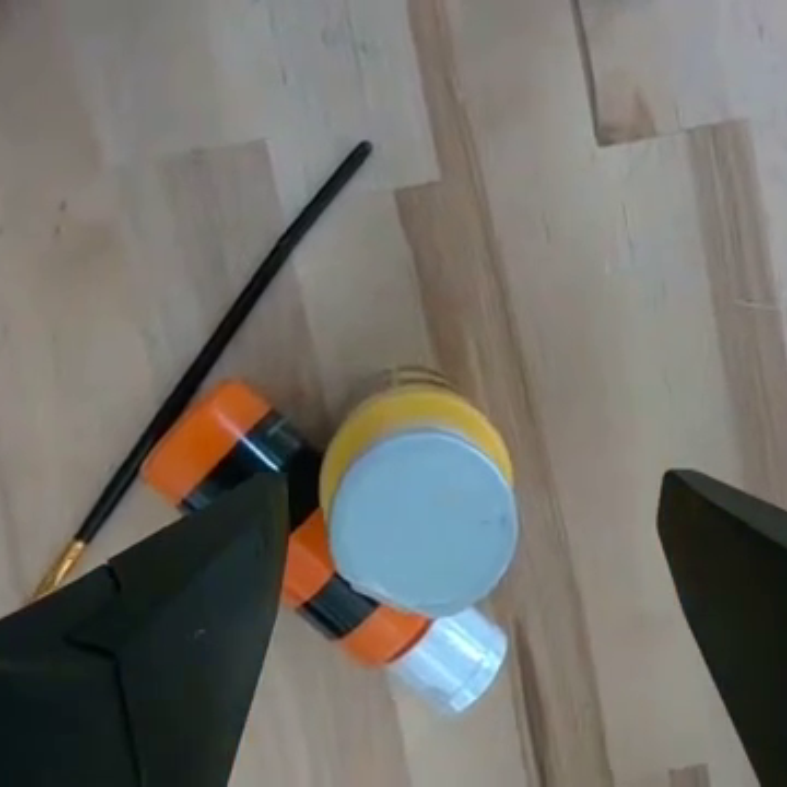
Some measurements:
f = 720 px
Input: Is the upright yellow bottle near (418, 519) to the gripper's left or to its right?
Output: left
